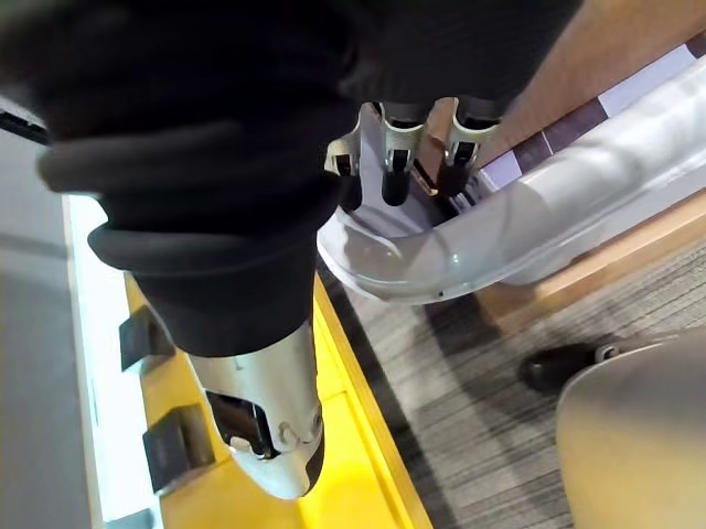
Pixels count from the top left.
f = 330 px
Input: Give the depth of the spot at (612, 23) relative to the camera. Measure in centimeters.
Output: 14.3 cm
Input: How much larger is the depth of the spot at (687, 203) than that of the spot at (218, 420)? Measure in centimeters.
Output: 29.0 cm
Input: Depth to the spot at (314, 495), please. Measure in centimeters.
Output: 46.9 cm
